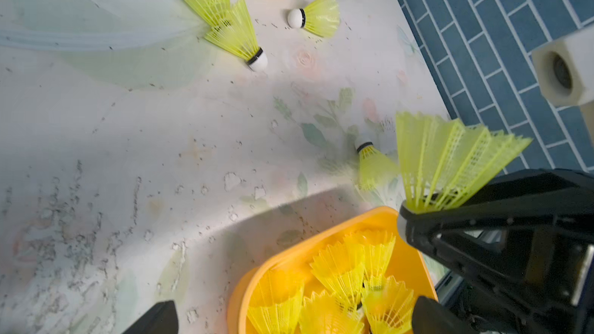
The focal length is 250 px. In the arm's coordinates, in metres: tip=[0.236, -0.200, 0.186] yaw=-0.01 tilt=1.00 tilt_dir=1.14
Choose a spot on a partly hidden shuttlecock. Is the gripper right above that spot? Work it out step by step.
Partly hidden shuttlecock: pixel (373, 165)
Spot straight below the gripper: (189, 288)
Offset right in the image: about 0.230 m
Offset up in the image: about 0.150 m
Image right, in the arm's axes = (cos(yaw), sin(yaw)) = (cos(-0.01), sin(-0.01)) = (1.000, -0.010)
Image up, in the arm's axes = (-sin(yaw), cos(yaw)) = (0.010, 1.000)
Move = offset right * image right + offset up * image up = 0.230 * (1.000, -0.010) + 0.150 * (0.010, 1.000) = (0.232, 0.148) m
Target = tip + move = (0.236, -0.200) + (0.232, 0.148) = (0.468, -0.052) m
Distance to move = sqrt(0.232^2 + 0.148^2) = 0.275 m
Lined up (within 0.02 m)? 0.275 >= 0.02, so no
